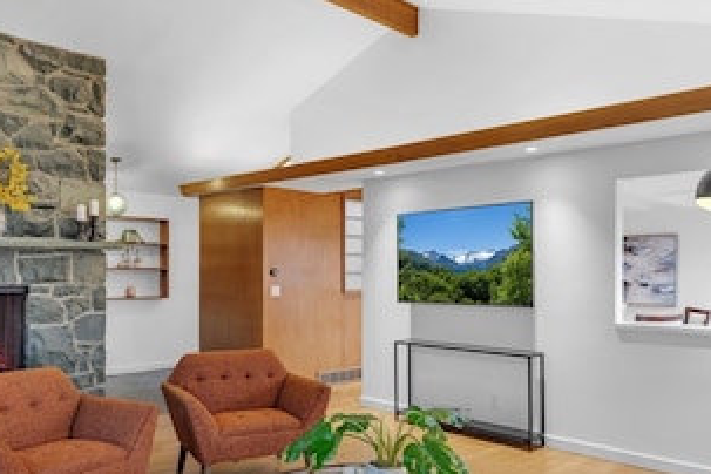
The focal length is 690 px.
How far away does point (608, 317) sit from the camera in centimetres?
457

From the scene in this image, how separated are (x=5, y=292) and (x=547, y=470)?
3.75m

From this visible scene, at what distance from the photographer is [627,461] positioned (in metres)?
4.37

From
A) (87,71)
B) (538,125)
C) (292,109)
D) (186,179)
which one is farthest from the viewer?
(186,179)

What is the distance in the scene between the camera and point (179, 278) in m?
8.79

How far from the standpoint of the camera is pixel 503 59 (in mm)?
4750

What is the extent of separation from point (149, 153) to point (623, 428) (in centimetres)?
523

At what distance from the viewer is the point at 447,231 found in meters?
5.62

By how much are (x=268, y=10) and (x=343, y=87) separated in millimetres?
1087

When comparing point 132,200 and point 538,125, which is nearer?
point 538,125

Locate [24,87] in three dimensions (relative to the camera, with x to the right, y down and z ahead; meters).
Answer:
(-2.23, -0.99, 4.81)

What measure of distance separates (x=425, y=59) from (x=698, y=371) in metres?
2.92

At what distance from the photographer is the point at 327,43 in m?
5.68

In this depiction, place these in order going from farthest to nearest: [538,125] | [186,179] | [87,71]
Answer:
[186,179] > [87,71] > [538,125]

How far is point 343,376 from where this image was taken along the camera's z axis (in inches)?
320

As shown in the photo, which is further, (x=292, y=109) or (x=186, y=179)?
(x=186, y=179)

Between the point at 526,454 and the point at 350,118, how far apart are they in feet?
10.1

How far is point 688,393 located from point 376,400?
2886 millimetres

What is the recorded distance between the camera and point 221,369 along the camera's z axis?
14.1 feet

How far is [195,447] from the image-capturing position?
369 centimetres

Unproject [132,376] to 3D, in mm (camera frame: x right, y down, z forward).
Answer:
(-2607, 1656, 8114)

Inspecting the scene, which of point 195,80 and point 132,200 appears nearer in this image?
point 195,80

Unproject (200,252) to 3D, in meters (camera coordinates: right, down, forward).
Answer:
(-1.90, 0.21, 8.59)
